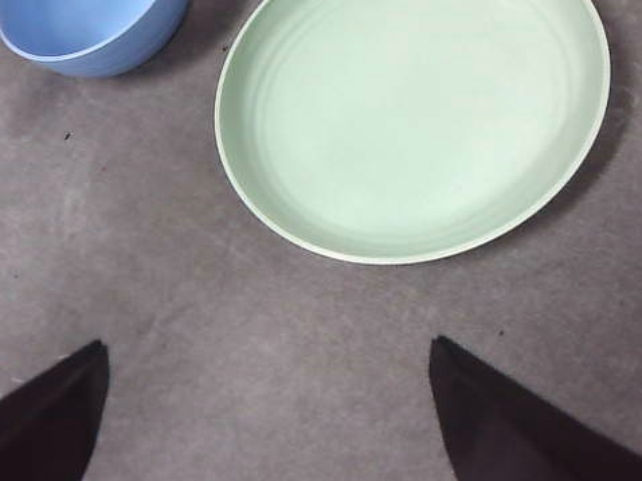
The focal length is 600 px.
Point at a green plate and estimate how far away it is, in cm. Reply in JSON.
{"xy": [411, 94], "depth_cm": 33.5}
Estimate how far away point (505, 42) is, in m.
0.327
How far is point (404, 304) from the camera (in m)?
0.297
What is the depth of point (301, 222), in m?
0.322
